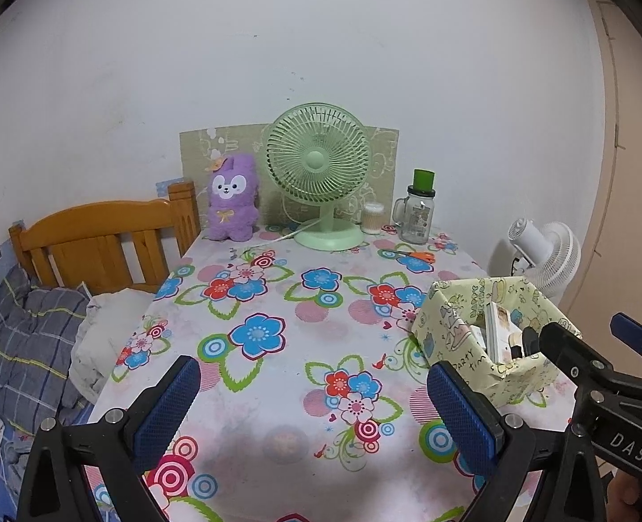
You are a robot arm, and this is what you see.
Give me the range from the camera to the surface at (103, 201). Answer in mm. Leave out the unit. 644
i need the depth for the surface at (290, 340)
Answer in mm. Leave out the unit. 370
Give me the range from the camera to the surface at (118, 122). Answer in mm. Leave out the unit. 560
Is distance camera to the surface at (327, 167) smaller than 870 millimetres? Yes.
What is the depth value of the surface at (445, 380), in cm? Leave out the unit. 8.9
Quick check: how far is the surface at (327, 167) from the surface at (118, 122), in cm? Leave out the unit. 64.4
